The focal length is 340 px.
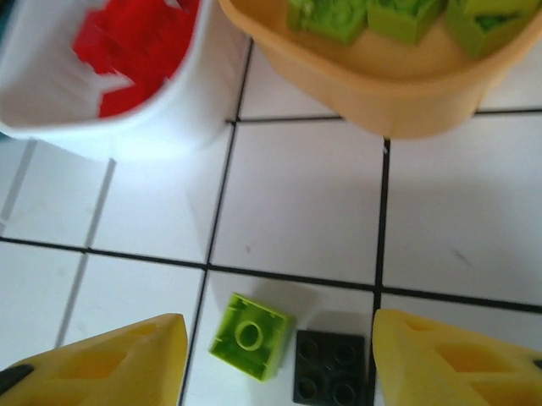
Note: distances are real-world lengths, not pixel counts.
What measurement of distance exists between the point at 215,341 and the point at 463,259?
128mm

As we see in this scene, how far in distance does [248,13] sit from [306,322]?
181 millimetres

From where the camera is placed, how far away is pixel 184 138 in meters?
0.21

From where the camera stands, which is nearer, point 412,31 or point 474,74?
point 474,74

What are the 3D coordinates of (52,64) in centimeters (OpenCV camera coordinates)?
(-17.0, -11.0, 25.7)

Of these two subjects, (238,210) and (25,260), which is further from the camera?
(25,260)

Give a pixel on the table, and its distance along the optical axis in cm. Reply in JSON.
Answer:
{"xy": [296, 194], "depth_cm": 19.9}

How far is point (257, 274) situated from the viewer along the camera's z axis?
0.632 feet

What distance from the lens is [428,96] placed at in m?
0.12

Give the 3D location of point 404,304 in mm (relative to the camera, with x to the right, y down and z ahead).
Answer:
(66, 48, 164)

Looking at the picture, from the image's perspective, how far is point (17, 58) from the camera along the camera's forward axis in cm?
23.6

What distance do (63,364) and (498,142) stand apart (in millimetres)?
202

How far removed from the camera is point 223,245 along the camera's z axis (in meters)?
0.20

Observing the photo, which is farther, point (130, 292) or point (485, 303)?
point (130, 292)

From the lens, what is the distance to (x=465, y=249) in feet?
0.53

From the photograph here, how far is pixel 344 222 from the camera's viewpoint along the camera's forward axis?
7.30 inches

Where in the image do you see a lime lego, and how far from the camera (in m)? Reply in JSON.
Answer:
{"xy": [250, 336], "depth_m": 0.165}

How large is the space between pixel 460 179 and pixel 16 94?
0.953ft

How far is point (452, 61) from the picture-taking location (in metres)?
0.19
